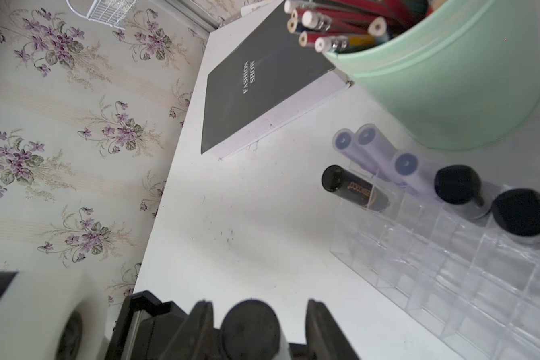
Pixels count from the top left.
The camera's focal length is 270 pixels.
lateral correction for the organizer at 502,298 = right
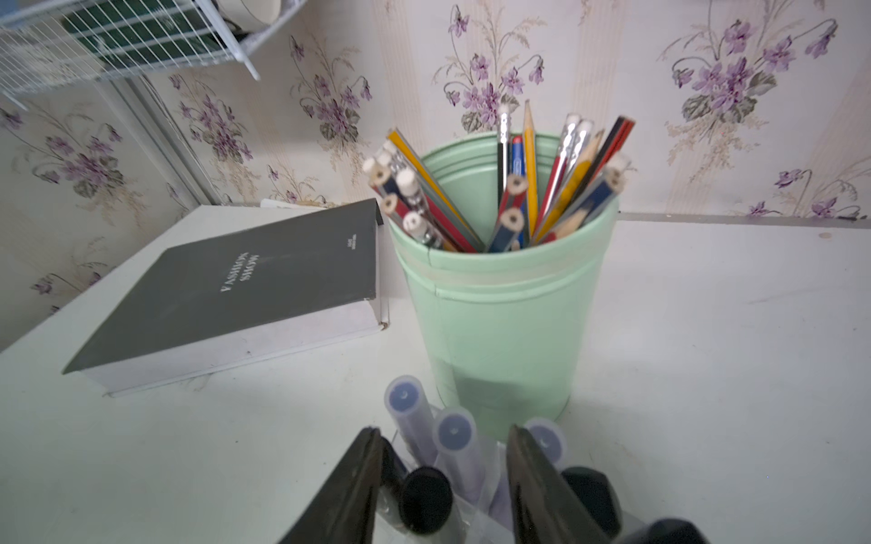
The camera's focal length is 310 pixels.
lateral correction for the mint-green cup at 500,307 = right
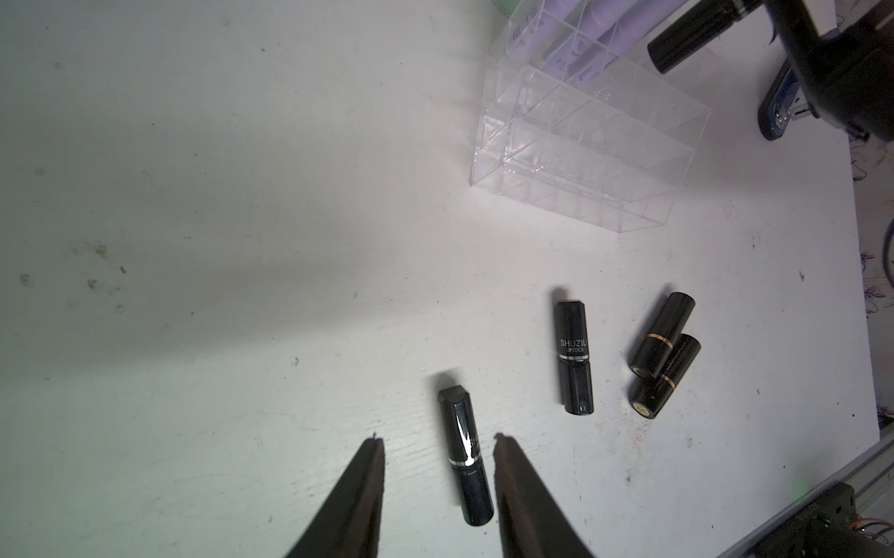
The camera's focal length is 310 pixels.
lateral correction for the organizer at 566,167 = right
